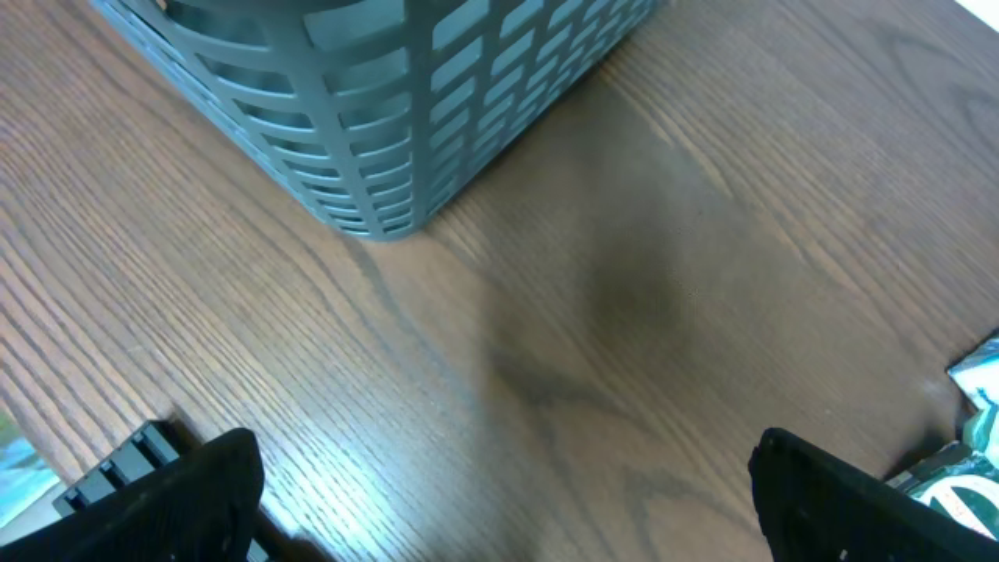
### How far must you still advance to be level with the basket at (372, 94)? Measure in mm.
96 mm.

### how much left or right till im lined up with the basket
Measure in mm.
40 mm to the left.

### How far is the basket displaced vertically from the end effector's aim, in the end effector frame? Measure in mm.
55 mm up.

